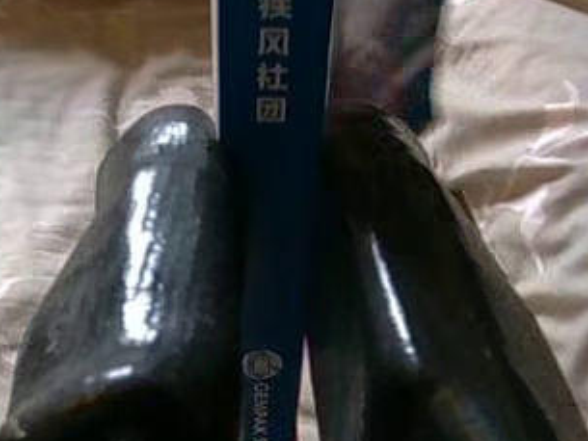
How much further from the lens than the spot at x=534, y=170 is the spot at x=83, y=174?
8.8 cm.
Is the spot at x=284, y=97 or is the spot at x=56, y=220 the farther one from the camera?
The spot at x=56, y=220.
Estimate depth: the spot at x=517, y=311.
7.1 cm.
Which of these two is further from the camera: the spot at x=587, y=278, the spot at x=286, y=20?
The spot at x=587, y=278.
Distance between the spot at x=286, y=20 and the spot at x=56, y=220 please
49.5 cm.
